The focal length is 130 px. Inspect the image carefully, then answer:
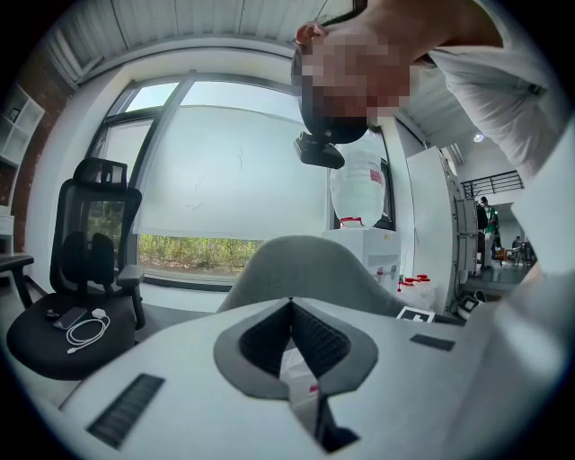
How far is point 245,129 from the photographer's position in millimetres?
1009

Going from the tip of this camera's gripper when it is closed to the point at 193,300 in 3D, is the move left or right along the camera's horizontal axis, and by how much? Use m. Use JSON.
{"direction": "left", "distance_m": 0.547}

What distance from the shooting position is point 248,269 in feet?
0.846

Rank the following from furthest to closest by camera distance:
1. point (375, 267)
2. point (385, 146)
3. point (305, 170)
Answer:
point (385, 146) > point (305, 170) > point (375, 267)

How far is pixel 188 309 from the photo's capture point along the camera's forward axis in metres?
0.536

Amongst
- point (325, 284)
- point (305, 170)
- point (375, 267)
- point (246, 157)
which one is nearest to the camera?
point (325, 284)

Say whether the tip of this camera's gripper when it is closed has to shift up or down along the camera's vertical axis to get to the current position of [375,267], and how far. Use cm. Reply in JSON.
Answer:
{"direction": "down", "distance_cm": 8.9}

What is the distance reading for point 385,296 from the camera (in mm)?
272

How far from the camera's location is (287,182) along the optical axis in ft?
3.604

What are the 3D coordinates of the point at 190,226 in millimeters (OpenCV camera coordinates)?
(-710, -28, 862)

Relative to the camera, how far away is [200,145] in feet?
2.940

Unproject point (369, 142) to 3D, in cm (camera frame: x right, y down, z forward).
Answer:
(40.7, -43.7, 53.5)

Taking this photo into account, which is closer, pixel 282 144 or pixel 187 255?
pixel 187 255

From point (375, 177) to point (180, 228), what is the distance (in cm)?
125.1

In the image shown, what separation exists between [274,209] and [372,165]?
2.411 ft

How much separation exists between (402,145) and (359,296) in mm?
1958

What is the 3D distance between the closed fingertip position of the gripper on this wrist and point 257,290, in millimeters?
168

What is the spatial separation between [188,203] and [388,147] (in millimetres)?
2352

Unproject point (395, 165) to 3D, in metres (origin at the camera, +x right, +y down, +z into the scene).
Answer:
(1.362, -0.817, 1.329)

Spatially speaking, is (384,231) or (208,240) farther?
(208,240)

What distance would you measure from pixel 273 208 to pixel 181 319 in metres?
0.921

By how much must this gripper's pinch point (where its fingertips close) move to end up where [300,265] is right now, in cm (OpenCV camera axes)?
(2.2, 2.6, 18.9)

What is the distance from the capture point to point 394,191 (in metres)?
1.372

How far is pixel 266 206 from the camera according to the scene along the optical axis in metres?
1.036

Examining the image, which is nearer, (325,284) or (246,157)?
(325,284)

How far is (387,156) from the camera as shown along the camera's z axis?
142.4 cm

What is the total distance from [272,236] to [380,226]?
49.66 inches
